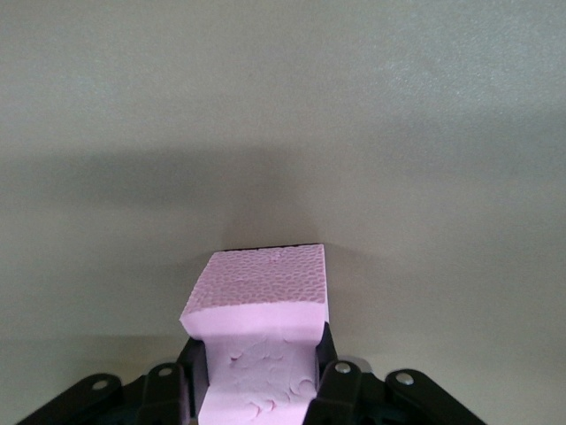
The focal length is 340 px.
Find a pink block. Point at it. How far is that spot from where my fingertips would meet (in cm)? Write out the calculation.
Where the fingertips would meet: at (262, 338), depth ≈ 16.4 cm
Pink block: at (256, 309), depth ≈ 12.8 cm
Ahead = object depth - fingertip depth = 12.8 - 16.4 = -3.6 cm
Right of the fingertips ≈ 0.0 cm
Down from the fingertips ≈ -2.4 cm
Total distance = sqrt(ahead^2 + right^2 + down^2) = sqrt((-3.6)^2 + 0.0^2 + (-2.4)^2) = 4.3 cm
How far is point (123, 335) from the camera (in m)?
0.214
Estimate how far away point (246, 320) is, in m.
0.130
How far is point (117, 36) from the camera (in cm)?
16.7
